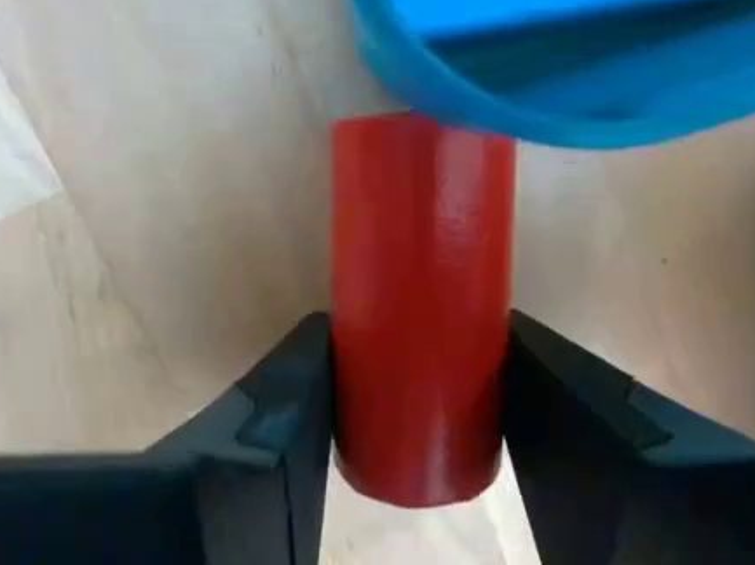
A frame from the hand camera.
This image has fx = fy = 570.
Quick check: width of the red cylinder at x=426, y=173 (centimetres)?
2.7 centimetres
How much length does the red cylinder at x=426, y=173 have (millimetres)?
58 millimetres
